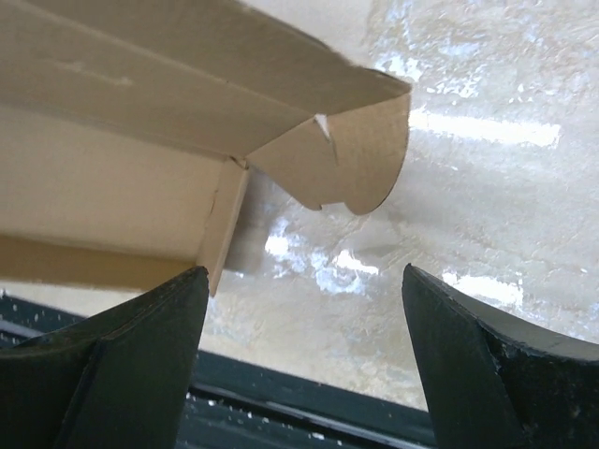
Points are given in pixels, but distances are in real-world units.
dist the point at (519, 100) to the point at (498, 155) - 3 centimeters.
camera depth of the point at (394, 383) - 26 centimeters.
the point at (505, 149) camera depth - 22 centimeters.
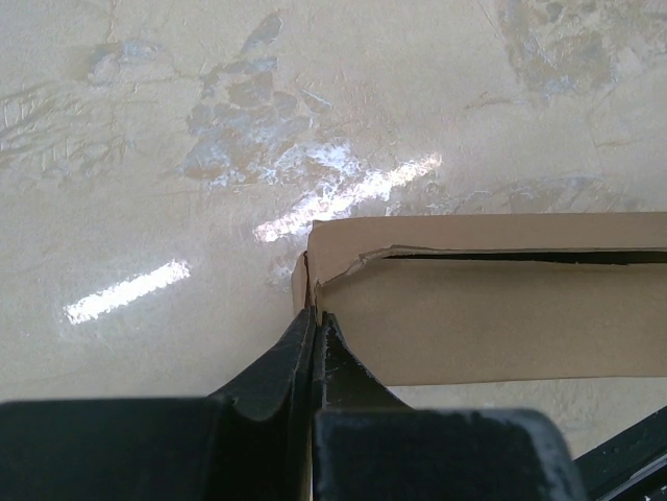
dist the point at (157, 238) to the point at (466, 300) - 17 centimeters.
camera depth of the point at (34, 263) - 23 centimeters.
the point at (139, 74) camera depth - 24 centimeters.
